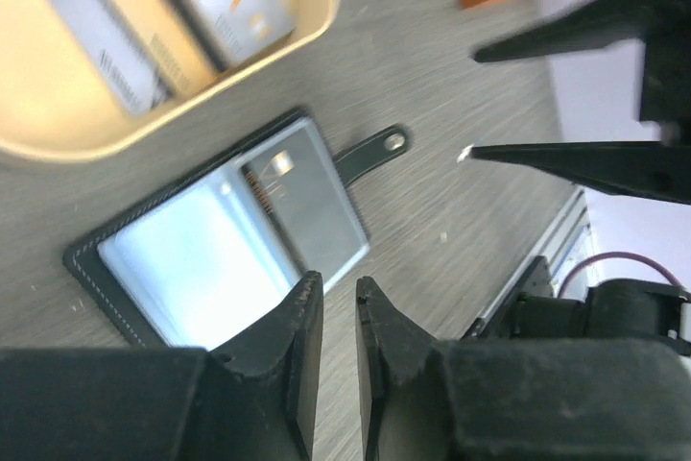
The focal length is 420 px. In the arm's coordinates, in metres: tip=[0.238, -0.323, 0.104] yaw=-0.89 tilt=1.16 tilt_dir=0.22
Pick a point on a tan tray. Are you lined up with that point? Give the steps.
Tan tray: pixel (29, 109)
Going straight down, the gripper lands at: (220, 279)
Gap right in the image ≈ -0.082 m
Gap up in the image ≈ 0.065 m
Image right, in the arm's axes = (cos(yaw), sin(yaw)) = (cos(-0.89), sin(-0.89)) = (0.629, -0.777)
Image up, in the arm's axes = (-sin(yaw), cos(yaw)) = (0.777, 0.629)
Move = gap right × image right + gap up × image up = -0.082 × (0.629, -0.777) + 0.065 × (0.777, 0.629) = (-0.001, 0.105) m
Goal = tip + move = (0.238, -0.323) + (-0.001, 0.105) = (0.237, -0.218) m
Distance to move = √((-0.001)² + 0.105²) = 0.105 m
Lined up (within 0.02 m)? 0.105 ≥ 0.02, so no
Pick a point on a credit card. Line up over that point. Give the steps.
Credit card: pixel (128, 69)
Going straight down, the gripper lands at: (220, 279)
Gap right in the image ≈ -0.049 m
Gap up in the image ≈ 0.092 m
Image right, in the arm's axes = (cos(yaw), sin(yaw)) = (cos(-0.89), sin(-0.89)) = (0.629, -0.777)
Image up, in the arm's axes = (-sin(yaw), cos(yaw)) = (0.777, 0.629)
Move = gap right × image right + gap up × image up = -0.049 × (0.629, -0.777) + 0.092 × (0.777, 0.629) = (0.041, 0.096) m
Goal = tip + move = (0.238, -0.323) + (0.041, 0.096) = (0.279, -0.227) m
Distance to move = √(0.041² + 0.096²) = 0.104 m
Lined up before the move (within 0.02 m)? 0.104 ≥ 0.02, so no
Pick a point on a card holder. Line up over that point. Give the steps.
Card holder: pixel (388, 143)
Going straight down, the gripper lands at: (220, 279)
Gap right in the image ≈ 0.111 m
Gap up in the image ≈ 0.090 m
Image right, in the arm's axes = (cos(yaw), sin(yaw)) = (cos(-0.89), sin(-0.89)) = (0.629, -0.777)
Image up, in the arm's axes = (-sin(yaw), cos(yaw)) = (0.777, 0.629)
Move = gap right × image right + gap up × image up = 0.111 × (0.629, -0.777) + 0.090 × (0.777, 0.629) = (0.140, -0.030) m
Goal = tip + move = (0.238, -0.323) + (0.140, -0.030) = (0.378, -0.353) m
Distance to move = √(0.140² + (-0.030)²) = 0.143 m
Lined up before the move (within 0.02 m)? 0.143 ≥ 0.02, so no
